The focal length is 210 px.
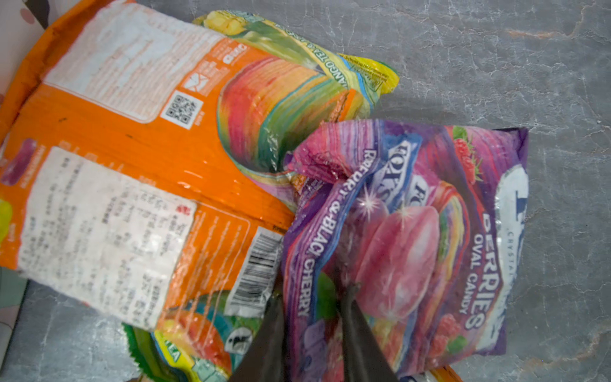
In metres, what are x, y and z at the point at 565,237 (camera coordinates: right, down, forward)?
(0.216, 0.044, 0.184)

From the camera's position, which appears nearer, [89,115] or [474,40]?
[89,115]

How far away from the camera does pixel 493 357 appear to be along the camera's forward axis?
16.1 cm

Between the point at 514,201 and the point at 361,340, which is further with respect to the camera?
the point at 514,201

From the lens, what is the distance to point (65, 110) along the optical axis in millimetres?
86

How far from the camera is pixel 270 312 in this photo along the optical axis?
0.234ft

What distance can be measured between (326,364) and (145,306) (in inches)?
2.66

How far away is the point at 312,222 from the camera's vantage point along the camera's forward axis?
7.5cm

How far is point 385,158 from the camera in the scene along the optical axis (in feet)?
0.27

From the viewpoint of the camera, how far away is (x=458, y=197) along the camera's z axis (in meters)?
0.09

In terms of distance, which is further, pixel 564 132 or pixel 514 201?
pixel 564 132

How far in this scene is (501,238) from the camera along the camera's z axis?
91 mm

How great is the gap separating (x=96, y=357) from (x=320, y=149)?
0.568 ft

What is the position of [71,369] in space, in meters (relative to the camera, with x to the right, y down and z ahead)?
(-0.138, 0.099, 0.123)

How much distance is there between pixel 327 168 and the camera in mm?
83

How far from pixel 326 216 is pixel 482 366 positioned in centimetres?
18.7

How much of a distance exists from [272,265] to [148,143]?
0.07 meters

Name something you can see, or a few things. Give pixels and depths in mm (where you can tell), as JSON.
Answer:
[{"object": "purple-pink packet", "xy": [413, 231]}, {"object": "orange packet", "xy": [132, 149], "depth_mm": 82}]
